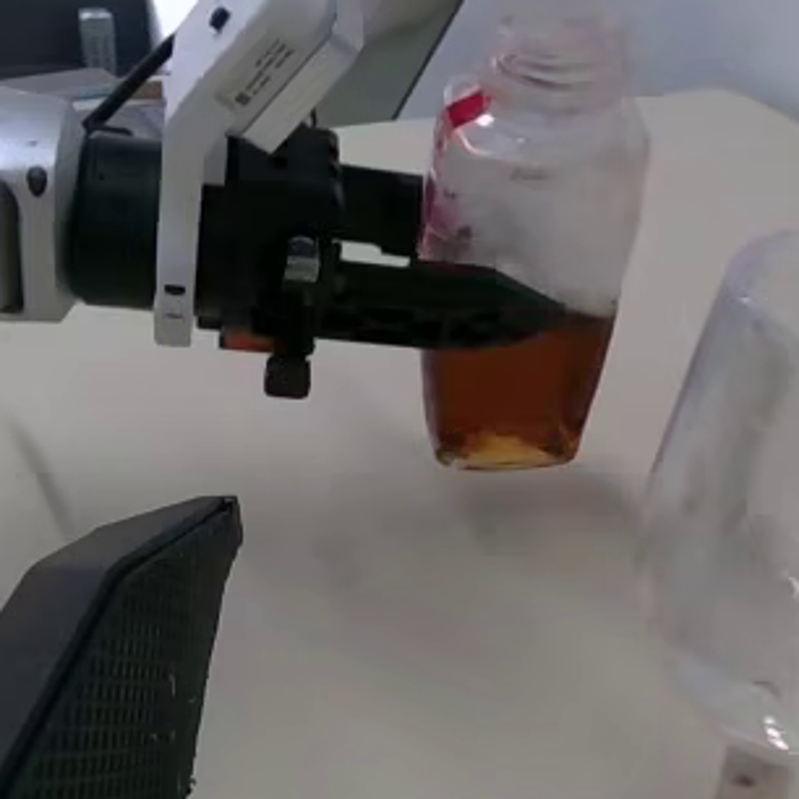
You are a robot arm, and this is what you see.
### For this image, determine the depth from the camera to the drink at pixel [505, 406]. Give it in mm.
Roughly 336mm

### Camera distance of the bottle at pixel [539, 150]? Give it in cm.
Roughly 28.2cm

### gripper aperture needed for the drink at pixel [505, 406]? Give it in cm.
Roughly 5.7cm

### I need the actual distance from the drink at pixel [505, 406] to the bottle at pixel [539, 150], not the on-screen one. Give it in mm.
Roughly 88mm

